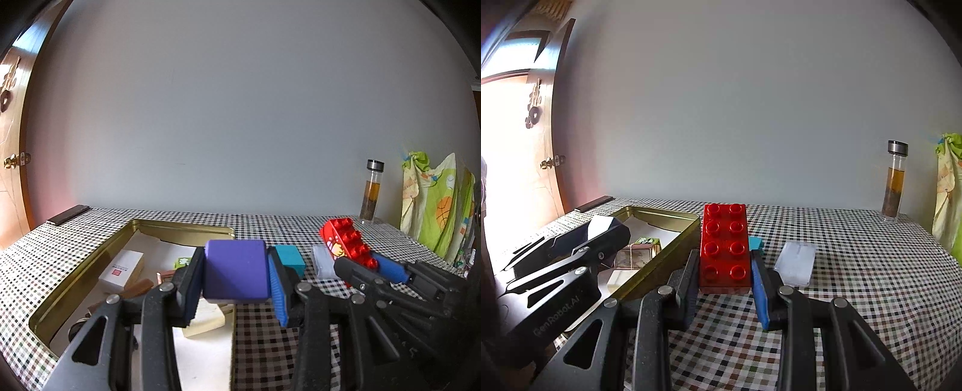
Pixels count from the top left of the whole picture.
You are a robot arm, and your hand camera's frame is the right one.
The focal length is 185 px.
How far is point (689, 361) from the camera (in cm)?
12.5
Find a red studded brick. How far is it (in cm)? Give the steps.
Location: (725, 249)
Edge pixels: (700, 248), (749, 248)
Size in the image = 749 - 700 = 49 px
True size: about 3.0 cm
Distance = focal length * true size / size in the image = 185 * 3.0 / 49 = 11.3 cm
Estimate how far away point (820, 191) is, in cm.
45.2
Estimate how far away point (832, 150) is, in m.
0.406
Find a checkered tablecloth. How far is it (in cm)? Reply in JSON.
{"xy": [857, 270], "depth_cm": 21.6}
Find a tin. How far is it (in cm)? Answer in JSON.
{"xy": [675, 243], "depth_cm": 24.6}
